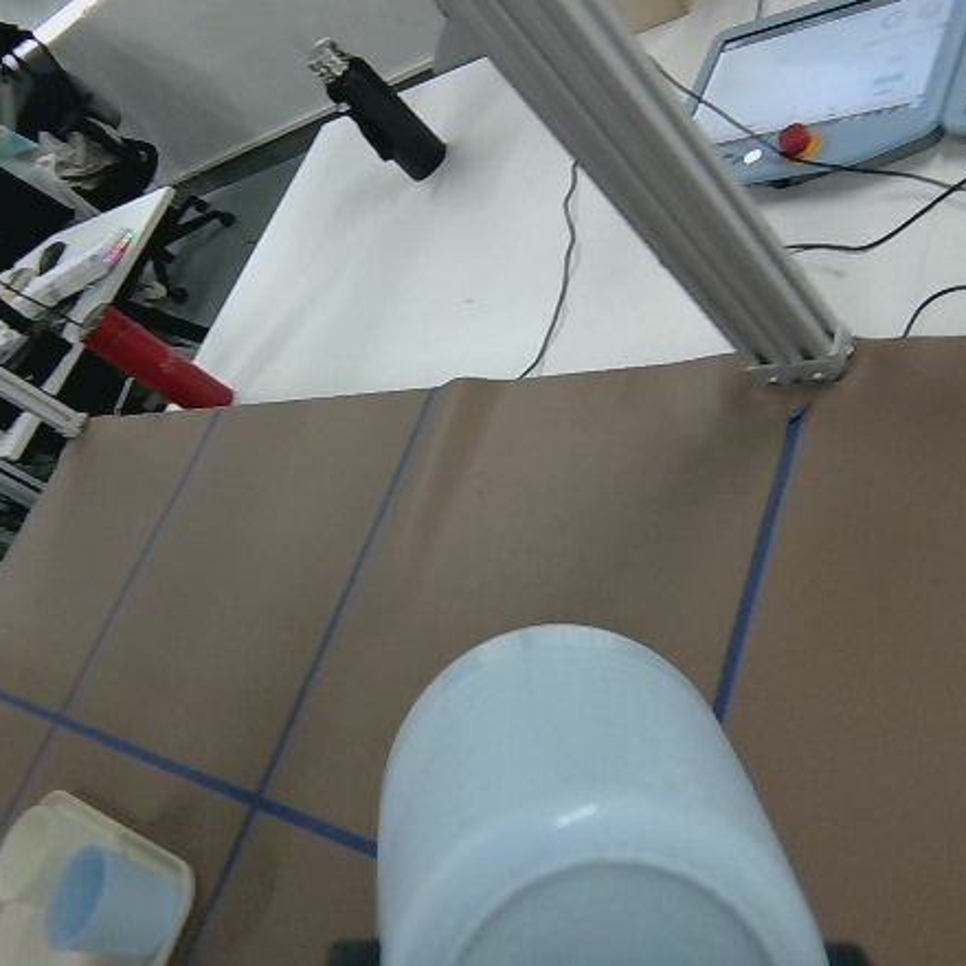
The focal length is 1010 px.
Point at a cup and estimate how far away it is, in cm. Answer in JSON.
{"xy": [113, 905], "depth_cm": 76.3}
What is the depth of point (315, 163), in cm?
177.4
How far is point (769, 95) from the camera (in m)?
1.013
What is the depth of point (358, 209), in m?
1.558
